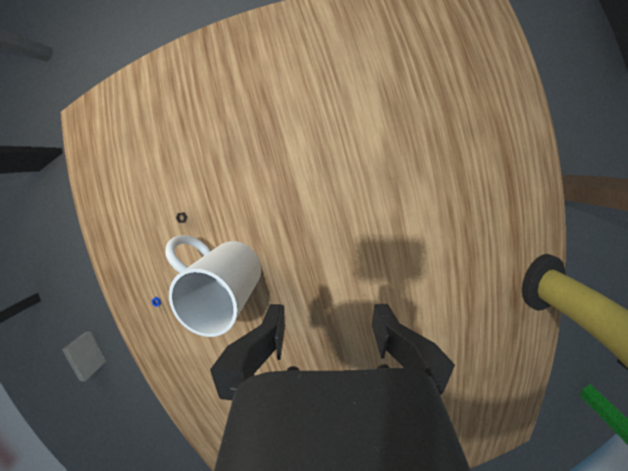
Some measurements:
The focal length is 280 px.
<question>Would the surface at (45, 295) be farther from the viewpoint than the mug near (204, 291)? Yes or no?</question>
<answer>Yes</answer>
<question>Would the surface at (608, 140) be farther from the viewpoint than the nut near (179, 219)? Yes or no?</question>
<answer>Yes</answer>
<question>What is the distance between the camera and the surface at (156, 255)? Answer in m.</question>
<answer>0.345 metres</answer>
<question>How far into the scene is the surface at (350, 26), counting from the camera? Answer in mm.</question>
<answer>282 millimetres</answer>
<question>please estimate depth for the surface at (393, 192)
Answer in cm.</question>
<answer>32.3 centimetres</answer>
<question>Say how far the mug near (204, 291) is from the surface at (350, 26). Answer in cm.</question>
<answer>37.1 centimetres</answer>
